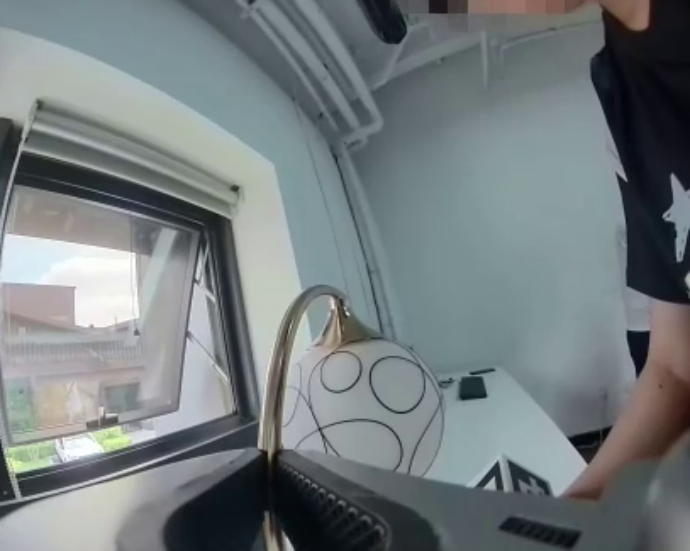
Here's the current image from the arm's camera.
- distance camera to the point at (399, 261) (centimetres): 209
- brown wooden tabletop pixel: not visible
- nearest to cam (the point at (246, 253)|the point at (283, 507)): point at (283, 507)
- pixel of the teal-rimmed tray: teal-rimmed tray not visible
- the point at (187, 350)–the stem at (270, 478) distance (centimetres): 98
